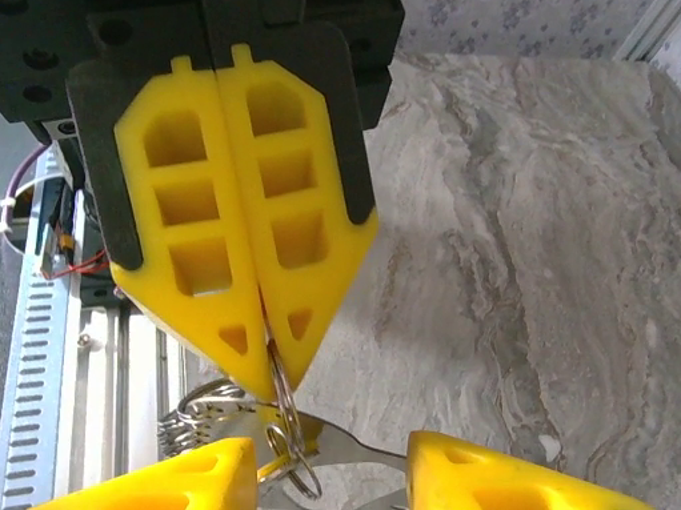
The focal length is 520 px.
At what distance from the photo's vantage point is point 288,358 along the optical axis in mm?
98

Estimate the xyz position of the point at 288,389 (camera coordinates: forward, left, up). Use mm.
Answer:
(98, 10, -26)

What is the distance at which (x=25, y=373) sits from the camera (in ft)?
1.268

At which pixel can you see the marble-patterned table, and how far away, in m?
(539, 249), 0.554 m

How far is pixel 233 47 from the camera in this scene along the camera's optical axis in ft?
0.313

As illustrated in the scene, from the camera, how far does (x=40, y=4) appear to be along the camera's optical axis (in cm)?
9.5

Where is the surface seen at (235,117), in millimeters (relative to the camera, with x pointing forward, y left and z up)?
(95, 19, 25)

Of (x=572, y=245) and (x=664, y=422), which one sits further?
(x=572, y=245)

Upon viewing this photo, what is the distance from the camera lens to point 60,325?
412mm

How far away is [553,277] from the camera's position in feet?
1.760

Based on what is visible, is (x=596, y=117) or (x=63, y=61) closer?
(x=63, y=61)

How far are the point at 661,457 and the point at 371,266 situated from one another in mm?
300

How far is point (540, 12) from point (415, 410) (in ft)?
2.086

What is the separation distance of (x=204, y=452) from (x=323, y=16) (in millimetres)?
101

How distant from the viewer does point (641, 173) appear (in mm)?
658

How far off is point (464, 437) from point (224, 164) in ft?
1.274

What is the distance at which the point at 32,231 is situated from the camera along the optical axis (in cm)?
45.6

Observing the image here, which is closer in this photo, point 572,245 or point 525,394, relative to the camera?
point 525,394
